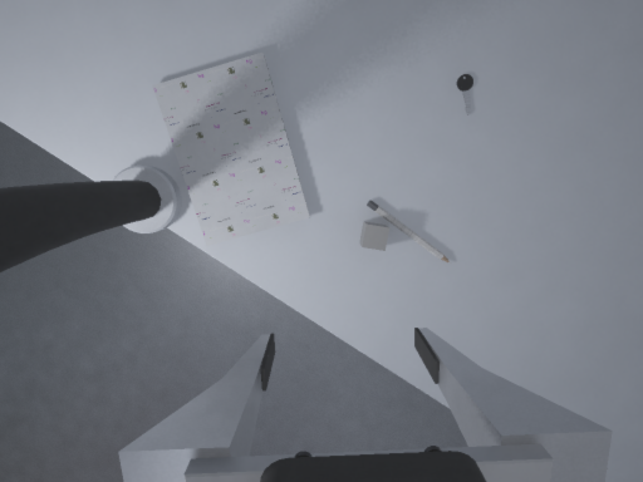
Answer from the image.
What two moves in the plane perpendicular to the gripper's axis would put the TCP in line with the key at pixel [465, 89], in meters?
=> 0.176 metres to the right, 0.189 metres up
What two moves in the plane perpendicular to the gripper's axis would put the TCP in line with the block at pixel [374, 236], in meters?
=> 0.060 metres to the right, 0.003 metres up
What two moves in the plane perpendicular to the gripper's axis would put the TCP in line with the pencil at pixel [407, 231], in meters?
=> 0.108 metres to the right, 0.005 metres up
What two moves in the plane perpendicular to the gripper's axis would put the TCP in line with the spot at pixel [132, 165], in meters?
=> 0.264 metres to the left, 0.094 metres up
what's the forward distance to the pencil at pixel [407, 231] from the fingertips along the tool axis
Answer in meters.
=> 0.298 metres
